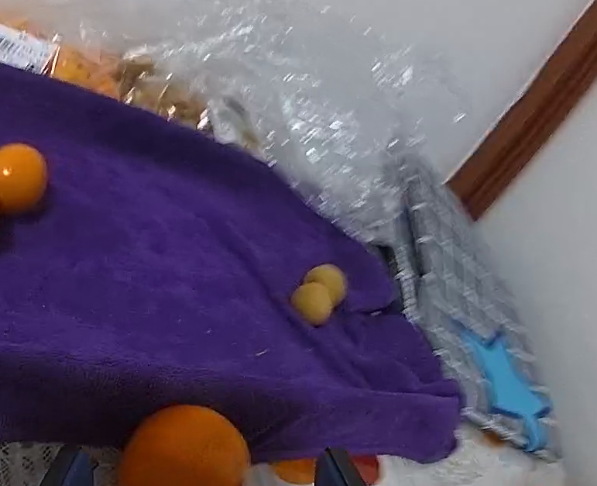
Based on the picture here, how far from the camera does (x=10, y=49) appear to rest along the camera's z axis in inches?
10.90

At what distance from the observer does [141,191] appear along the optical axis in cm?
27.8

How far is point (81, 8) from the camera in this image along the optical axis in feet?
1.063

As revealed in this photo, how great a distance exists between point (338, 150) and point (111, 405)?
321mm

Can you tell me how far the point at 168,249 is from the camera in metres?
0.249

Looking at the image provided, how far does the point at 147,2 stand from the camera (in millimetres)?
357

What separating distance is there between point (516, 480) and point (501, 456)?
2.7 cm

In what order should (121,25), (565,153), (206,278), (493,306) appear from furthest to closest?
(565,153) > (493,306) > (121,25) > (206,278)

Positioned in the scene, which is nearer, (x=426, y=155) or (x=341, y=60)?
(x=341, y=60)

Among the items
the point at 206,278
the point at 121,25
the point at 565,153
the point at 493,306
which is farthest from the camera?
the point at 565,153

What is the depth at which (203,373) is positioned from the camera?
148mm

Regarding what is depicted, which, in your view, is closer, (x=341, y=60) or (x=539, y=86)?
(x=341, y=60)

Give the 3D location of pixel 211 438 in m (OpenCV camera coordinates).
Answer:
(-0.024, 0.056, 0.128)

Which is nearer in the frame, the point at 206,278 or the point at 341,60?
the point at 206,278

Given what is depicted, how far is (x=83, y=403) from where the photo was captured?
0.406 ft

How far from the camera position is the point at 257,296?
0.884ft

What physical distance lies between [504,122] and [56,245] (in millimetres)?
709

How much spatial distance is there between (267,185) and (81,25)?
19.9cm

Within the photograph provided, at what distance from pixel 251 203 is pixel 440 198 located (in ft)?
0.921

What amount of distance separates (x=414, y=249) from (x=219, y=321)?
262 millimetres

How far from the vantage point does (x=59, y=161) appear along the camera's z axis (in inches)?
9.61

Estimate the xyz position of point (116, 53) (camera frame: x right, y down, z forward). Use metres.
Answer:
(-0.139, -0.162, 0.350)

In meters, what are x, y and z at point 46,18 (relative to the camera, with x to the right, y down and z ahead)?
(-0.181, -0.185, 0.306)
